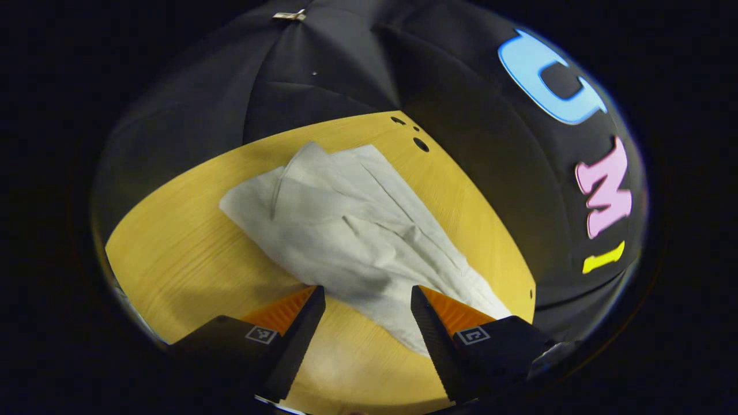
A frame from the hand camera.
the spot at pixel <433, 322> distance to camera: 8.6 centimetres
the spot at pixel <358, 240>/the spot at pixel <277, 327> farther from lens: the spot at pixel <358, 240>
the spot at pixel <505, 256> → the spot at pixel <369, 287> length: 51.3 centimetres
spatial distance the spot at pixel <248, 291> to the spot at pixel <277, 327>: 6.3 centimetres
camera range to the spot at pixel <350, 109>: 48.1 centimetres
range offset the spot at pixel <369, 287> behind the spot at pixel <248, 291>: 5.4 centimetres
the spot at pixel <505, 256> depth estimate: 44.4 centimetres
